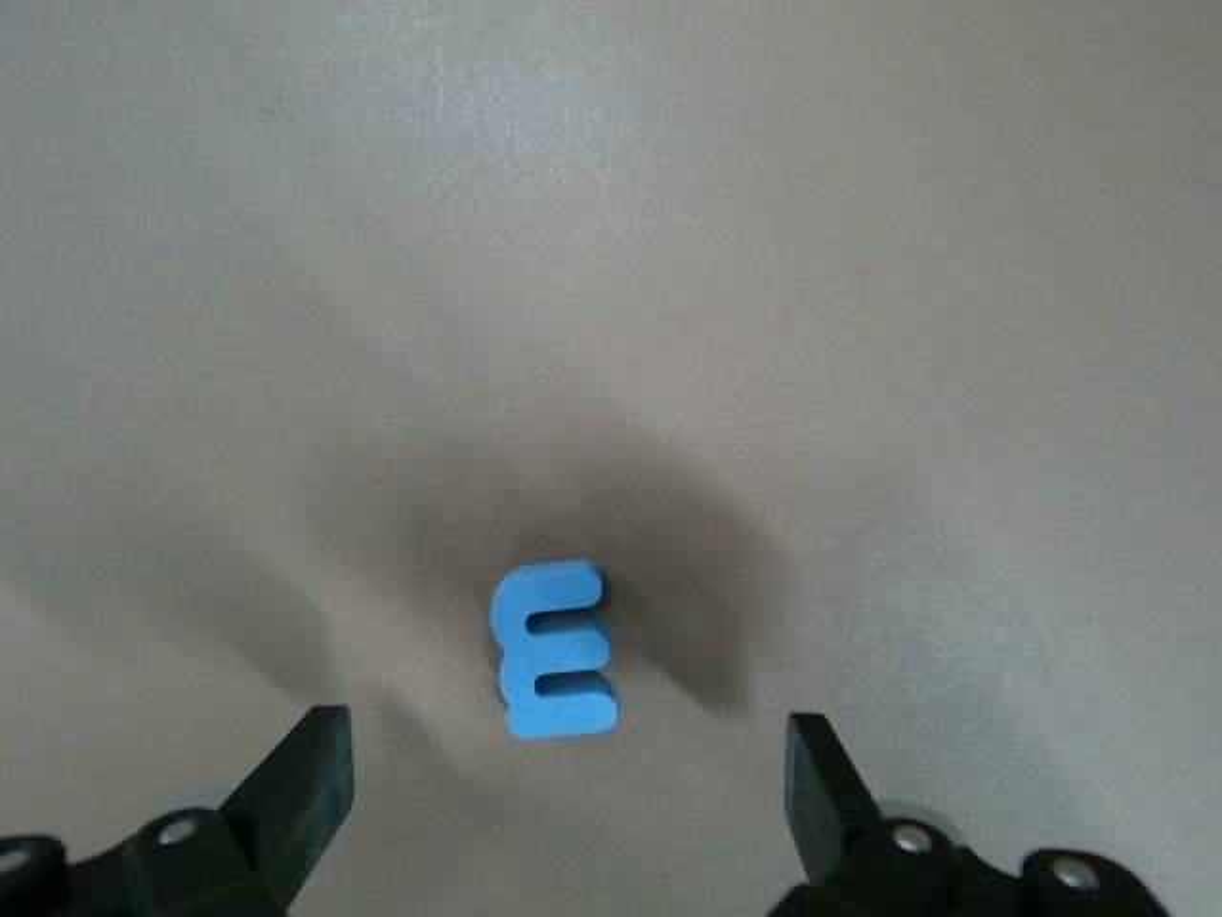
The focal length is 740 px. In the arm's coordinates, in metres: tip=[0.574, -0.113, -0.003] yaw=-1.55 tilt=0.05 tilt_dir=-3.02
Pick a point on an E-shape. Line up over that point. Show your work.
E-shape: at (554, 692)
Where the gripper would land: (571, 737)
Gap right in the image ≈ -0.003 m
Gap up in the image ≈ 0.013 m
Image right, in the arm's axes = (cos(yaw), sin(yaw)) = (cos(-1.55), sin(-1.55)) = (0.021, -1.000)
Image up, in the arm's axes = (-sin(yaw), cos(yaw)) = (1.000, 0.021)
Move = gap right × image right + gap up × image up = -0.003 × (0.021, -1.000) + 0.013 × (1.000, 0.021) = (0.013, 0.003) m
New position = tip + move = (0.574, -0.113) + (0.013, 0.003) = (0.587, -0.110) m
Length of the move = √(0.013² + 0.003²) = 0.013 m
Lined up before the move (within 0.02 m)? 0.013 < 0.02, so yes
